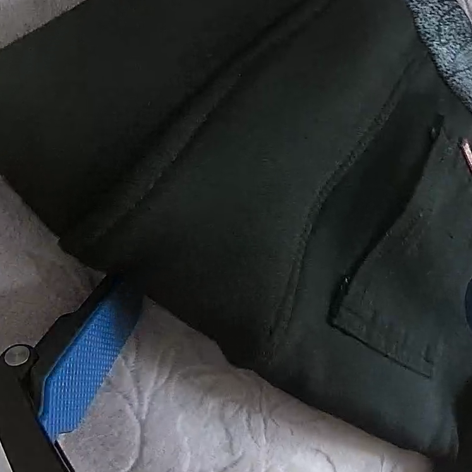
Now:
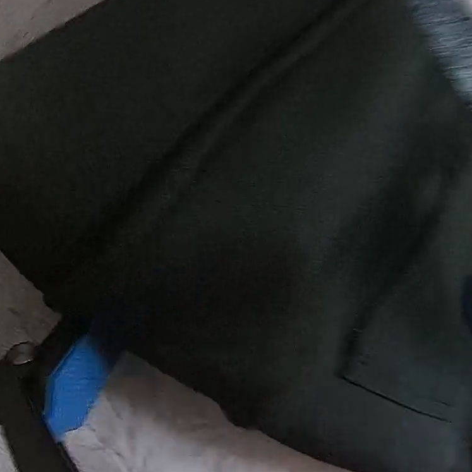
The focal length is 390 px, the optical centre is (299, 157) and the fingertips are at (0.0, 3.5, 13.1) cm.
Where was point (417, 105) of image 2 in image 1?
[398, 76]
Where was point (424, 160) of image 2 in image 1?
[405, 126]
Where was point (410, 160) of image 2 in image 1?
[392, 125]
